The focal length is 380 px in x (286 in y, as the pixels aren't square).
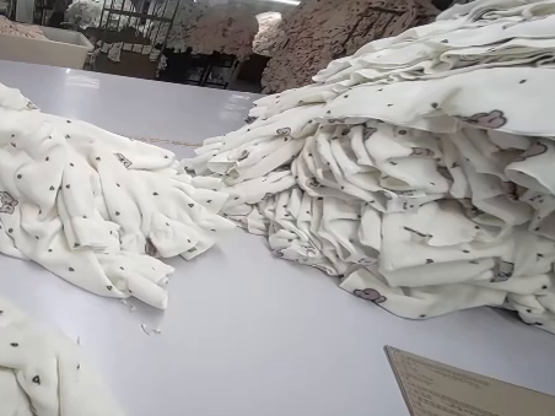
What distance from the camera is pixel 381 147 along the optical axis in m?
0.688

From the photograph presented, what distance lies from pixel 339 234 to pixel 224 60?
5.993 m

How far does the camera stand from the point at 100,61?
5205 mm

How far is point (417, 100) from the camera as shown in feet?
2.176

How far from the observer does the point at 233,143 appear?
854mm

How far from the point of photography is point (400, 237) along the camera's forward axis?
70.3cm

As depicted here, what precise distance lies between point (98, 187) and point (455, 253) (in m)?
0.530

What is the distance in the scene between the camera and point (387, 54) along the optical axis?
751 millimetres

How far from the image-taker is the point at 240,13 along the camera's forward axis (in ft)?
18.453

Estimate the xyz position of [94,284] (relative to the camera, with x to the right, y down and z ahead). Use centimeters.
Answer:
(-22.9, 14.1, 48.1)

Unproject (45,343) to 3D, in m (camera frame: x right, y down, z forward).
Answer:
(-0.216, 0.186, 0.337)

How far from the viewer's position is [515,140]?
0.660 meters

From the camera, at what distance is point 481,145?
69.1 centimetres

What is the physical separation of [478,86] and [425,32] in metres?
0.211

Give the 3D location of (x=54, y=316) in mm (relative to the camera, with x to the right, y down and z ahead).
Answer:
(-253, 183, 417)
